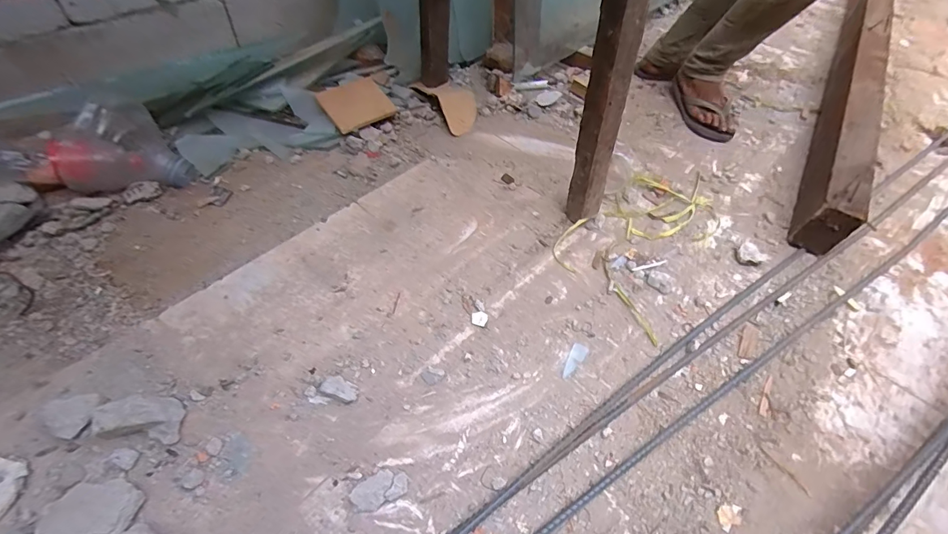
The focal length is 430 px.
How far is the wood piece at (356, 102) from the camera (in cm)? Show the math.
Endpoints: (327, 116), (385, 94)
True size ≈ 14.5 cm
Size in pixels = √((385 − 327)² + (116 − 94)²) = 62 px
Distance = focal length × true size ÷ size in pixels = 430 × 14.5 ÷ 62 = 100.6 cm
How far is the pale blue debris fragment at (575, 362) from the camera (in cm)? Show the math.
Endpoints: (582, 344), (564, 378)
True size ≈ 6.3 cm
Size in pixels = √((582 − 564)² + (378 − 344)²) = 38 px
Distance = focal length × true size ÷ size in pixels = 430 × 6.3 ÷ 38 = 71.3 cm
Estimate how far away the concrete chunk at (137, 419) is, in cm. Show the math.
Endpoints: (93, 412), (181, 422)
True size ≈ 11.9 cm
Size in pixels = √((181 − 93)² + (422 − 412)²) = 89 px
Distance = focal length × true size ÷ size in pixels = 430 × 11.9 ÷ 89 = 57.5 cm
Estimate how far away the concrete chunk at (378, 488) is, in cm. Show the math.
Endpoints: (352, 507), (405, 473)
True size ≈ 8.2 cm
Size in pixels = √((405 − 352)² + (507 − 473)²) = 63 px
Distance = focal length × true size ÷ size in pixels = 430 × 8.2 ÷ 63 = 56.0 cm
